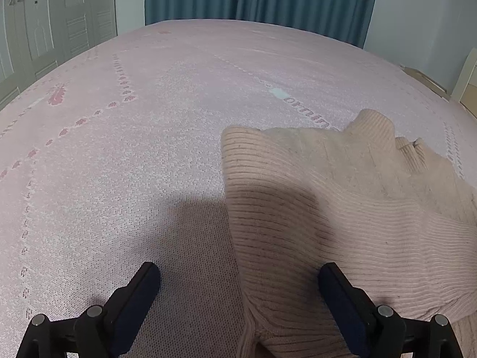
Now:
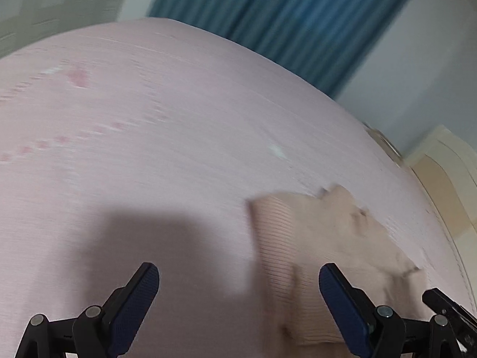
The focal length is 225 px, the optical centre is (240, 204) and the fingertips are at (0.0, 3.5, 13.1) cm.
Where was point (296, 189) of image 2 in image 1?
[304, 126]
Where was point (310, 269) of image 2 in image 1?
[322, 239]
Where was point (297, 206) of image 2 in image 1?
[296, 143]
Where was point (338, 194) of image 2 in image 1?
[371, 121]
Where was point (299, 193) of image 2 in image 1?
[306, 128]
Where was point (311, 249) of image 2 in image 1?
[328, 202]
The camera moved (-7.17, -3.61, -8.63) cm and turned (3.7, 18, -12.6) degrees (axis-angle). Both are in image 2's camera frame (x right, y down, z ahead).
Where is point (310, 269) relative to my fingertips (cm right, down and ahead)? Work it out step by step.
Same point in image 1: (322, 239)
Lens distortion: small
Without the rotation = (322, 239) rotated by (-3.7, -18, 12.6) degrees = (238, 261)
Disparity in x = 238 - 310 = -72 px
Pixels from centre = 238 - 240 = -2 px
Depth = (focal length * move right - pixels from centre * move ahead) / disparity = (225 * (-7.17) - (-2) * (-8.63)) / (-72) = (-1613.25 - 17.26) / (-72) = -1630.51 / (-72) = 22.6 cm
Right of the camera: about 7.6 cm
Down from the camera: about 7.0 cm
From the fingertips = (right, down, depth) - fingertips = (7.6, 7.0, 22.6) - (0.0, 3.5, 13.1) = (7.6, 3.5, 9.5) cm
If I closed now, would that point be between the fingertips? no
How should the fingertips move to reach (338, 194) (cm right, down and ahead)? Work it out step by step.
Same point in image 1: (371, 121)
Lens distortion: too large to triangulate
Depth: about 33.0 cm
Right of the camera: about 15.6 cm
Down from the camera: about -1.7 cm
From the fingertips = (right, down, depth) - fingertips = (15.6, -1.7, 33.0) - (0.0, 3.5, 13.1) = (15.6, -5.2, 19.9) cm
If I closed now, would that point be between the fingertips? no
